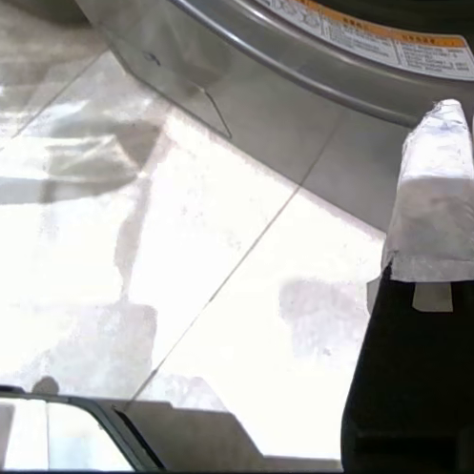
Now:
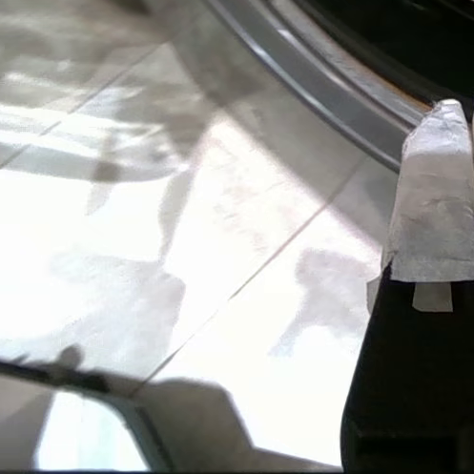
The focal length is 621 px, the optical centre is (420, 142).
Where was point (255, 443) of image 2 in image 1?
[260, 450]
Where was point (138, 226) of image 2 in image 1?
[100, 243]
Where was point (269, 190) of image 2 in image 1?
[236, 183]
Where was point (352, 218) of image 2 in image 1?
[327, 199]
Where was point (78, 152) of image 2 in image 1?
[26, 175]
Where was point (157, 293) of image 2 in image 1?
[131, 307]
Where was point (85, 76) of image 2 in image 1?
[24, 98]
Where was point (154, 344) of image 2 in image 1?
[135, 361]
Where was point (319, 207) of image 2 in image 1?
[292, 192]
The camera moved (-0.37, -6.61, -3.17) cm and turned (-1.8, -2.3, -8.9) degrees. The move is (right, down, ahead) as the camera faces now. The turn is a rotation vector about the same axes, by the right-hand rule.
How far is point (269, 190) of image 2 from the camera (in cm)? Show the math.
In image 1: (236, 183)
Lens distortion: small
Corrected for the turn = (236, 183) rotated by (1.8, 2.3, 8.9) degrees = (260, 136)
Parallax in y = 136 - 190 = -54 px
Pixels from centre = 136 - 142 = -6 px
Depth = (focal length * move down - pixels from centre * move ahead) / parallax = (621 * (-6.61) - (-6) * (-3.17)) / (-54) = (-4104.81 - 19.02) / (-54) = -4123.83 / (-54) = 76.4 cm
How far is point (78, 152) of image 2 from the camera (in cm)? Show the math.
In image 1: (26, 175)
Lens distortion: small
Corrected for the turn = (26, 175) rotated by (1.8, 2.3, 8.9) degrees = (61, 97)
Parallax in y = 97 - 152 = -55 px
Pixels from centre = 97 - 142 = -45 px
Depth = (focal length * move down - pixels from centre * move ahead) / parallax = (621 * (-6.61) - (-45) * (-3.17)) / (-55) = (-4104.81 - 142.65) / (-55) = -4247.46 / (-55) = 77.2 cm
